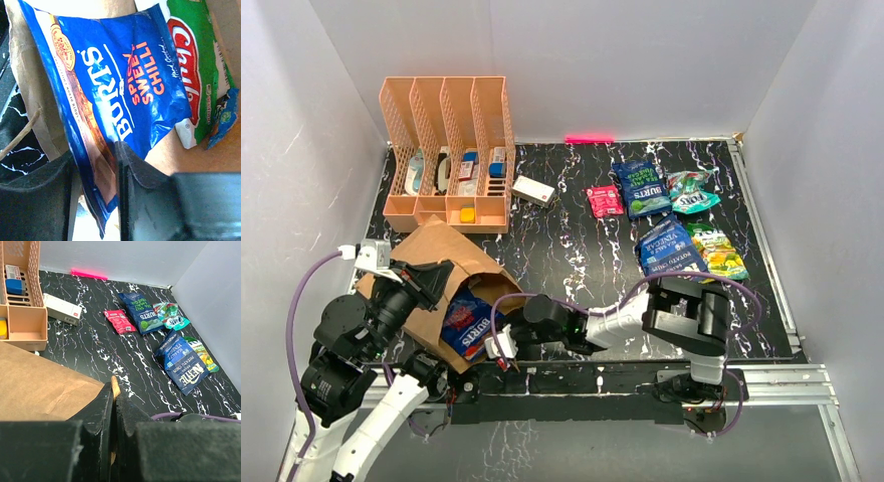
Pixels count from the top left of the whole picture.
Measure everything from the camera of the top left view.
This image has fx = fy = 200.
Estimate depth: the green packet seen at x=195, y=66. The depth is 10.6 inches.
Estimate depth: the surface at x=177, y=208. The depth is 1.5 inches.
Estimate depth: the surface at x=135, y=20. The depth is 7.6 inches.
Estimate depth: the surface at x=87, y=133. The depth is 4.9 inches.
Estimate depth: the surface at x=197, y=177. The depth is 1.4 inches.
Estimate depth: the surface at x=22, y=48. The depth is 4.7 inches.
